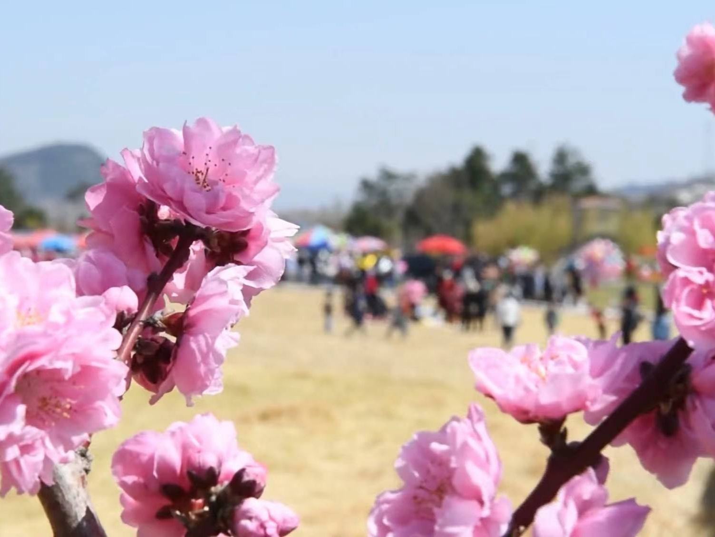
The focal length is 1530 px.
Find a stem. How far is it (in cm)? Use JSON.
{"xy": [157, 290], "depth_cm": 43.8}
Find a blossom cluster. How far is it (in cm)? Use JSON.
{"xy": [211, 262], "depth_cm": 44.1}
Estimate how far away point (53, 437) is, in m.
0.427
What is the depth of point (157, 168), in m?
0.437
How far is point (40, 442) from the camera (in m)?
0.426
